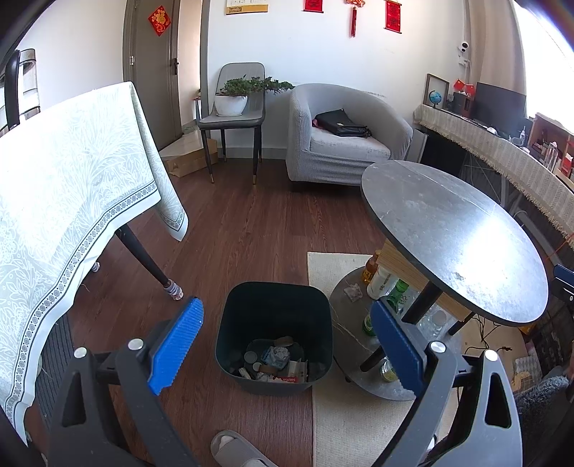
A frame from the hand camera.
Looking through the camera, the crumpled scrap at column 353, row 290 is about 66 cm away.
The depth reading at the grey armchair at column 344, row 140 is 113 cm.
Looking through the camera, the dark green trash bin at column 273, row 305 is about 54 cm away.
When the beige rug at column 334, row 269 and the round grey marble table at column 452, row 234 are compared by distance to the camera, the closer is the round grey marble table.
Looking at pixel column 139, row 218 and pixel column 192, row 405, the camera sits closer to pixel column 192, row 405.
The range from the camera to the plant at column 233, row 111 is 123 cm.
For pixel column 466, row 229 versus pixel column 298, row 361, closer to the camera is pixel column 466, row 229.
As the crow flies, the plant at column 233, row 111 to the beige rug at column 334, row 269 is 114 cm.
